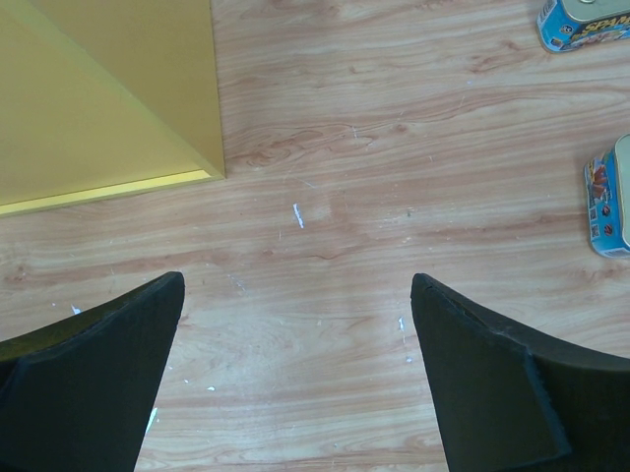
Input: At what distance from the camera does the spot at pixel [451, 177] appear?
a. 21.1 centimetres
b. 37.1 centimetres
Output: b.
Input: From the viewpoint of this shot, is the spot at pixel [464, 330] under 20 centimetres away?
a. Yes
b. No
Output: a.
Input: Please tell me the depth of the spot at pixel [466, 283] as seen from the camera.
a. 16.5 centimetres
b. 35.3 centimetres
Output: b.
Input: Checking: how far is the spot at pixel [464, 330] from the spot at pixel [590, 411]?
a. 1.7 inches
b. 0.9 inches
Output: a.
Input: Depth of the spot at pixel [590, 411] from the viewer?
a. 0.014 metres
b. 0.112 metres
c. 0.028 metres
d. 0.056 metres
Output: d.
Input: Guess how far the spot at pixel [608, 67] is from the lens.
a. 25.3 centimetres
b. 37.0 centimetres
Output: b.
